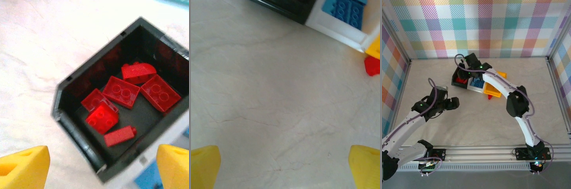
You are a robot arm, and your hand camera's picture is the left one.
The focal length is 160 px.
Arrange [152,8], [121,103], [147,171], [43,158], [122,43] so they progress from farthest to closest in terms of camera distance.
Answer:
[152,8] → [121,103] → [122,43] → [147,171] → [43,158]

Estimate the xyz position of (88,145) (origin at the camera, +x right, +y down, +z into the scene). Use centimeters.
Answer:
(-0.7, 6.4, 19.5)

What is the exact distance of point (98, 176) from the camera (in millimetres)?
181

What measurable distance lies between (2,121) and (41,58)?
140mm

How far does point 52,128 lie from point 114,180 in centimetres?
14.1

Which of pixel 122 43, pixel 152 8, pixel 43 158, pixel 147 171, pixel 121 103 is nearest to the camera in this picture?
pixel 43 158

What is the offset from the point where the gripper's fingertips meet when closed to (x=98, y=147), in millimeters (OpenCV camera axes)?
(1, 45, 140)

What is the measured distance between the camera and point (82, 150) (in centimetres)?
19.8

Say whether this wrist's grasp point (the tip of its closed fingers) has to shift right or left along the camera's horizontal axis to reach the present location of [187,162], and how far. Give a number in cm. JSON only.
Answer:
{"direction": "right", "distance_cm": 3.6}

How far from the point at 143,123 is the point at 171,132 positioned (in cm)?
8.0

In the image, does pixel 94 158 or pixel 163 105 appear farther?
pixel 163 105

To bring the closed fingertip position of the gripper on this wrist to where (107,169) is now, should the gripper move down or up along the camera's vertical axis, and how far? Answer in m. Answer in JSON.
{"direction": "down", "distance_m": 0.050}

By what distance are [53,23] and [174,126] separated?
310mm

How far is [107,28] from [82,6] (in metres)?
0.084

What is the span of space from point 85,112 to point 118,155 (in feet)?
0.270

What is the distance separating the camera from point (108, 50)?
20.0cm

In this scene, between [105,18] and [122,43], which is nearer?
[122,43]

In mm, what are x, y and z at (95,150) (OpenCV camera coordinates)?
(1, 70, 193)

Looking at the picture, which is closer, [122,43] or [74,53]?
[122,43]

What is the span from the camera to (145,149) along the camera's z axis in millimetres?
152

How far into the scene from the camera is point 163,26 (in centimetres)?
27.7

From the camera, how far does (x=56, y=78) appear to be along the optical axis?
29.2 cm

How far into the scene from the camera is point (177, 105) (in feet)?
0.528

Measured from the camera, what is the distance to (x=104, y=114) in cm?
20.5

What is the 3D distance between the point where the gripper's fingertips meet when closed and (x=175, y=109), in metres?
0.106

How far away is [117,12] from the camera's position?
0.308 m

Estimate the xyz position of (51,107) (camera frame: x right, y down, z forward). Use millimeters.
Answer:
(-76, 23, 277)
